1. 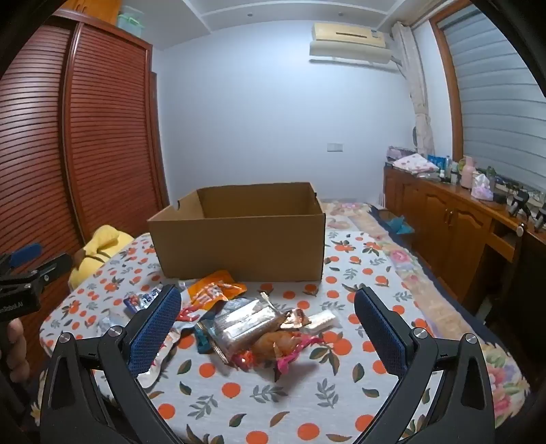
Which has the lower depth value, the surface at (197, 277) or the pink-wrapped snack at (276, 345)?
pink-wrapped snack at (276, 345)
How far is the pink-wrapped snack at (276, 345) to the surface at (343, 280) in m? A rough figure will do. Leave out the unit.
0.19
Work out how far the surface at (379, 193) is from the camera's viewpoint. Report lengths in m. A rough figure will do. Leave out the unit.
2.17
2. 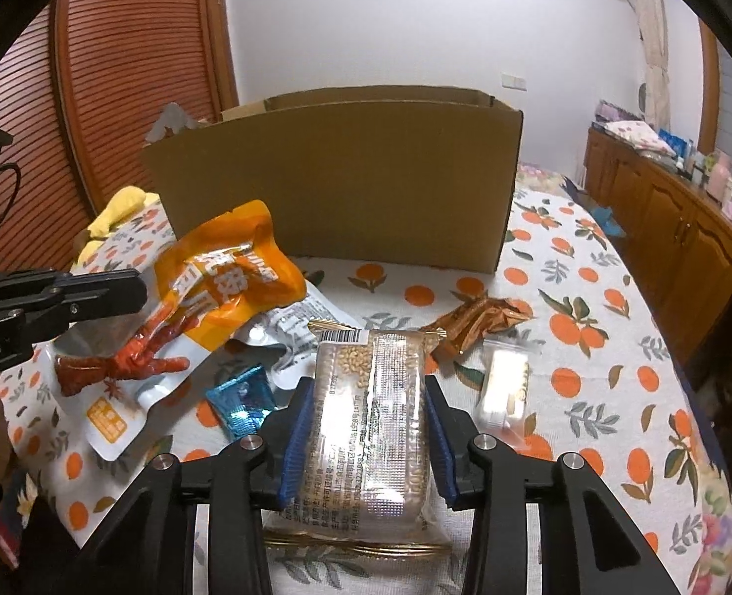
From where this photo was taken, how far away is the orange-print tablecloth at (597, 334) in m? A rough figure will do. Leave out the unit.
0.16
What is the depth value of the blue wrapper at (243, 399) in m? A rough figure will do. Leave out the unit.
0.14
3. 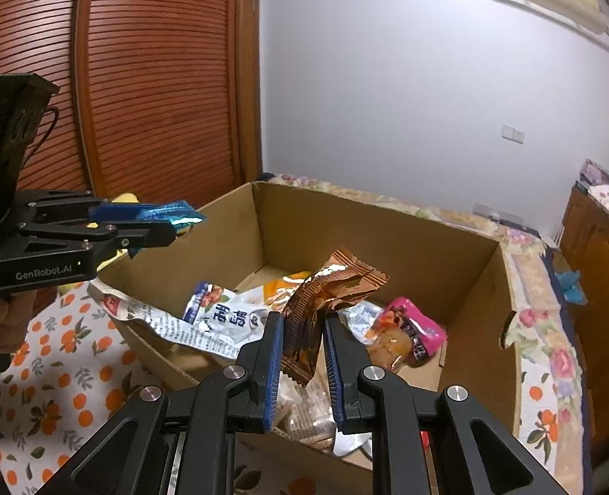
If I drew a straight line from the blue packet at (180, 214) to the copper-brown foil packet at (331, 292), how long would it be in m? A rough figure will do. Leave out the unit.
0.14
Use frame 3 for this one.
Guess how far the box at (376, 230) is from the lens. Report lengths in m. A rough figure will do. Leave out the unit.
0.29
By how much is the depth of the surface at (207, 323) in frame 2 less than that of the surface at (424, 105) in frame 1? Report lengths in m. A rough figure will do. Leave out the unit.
1.21
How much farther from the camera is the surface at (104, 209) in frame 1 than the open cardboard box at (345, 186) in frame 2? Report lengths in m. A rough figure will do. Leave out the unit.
0.63
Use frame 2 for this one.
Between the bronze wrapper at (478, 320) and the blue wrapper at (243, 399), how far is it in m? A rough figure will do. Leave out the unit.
0.13
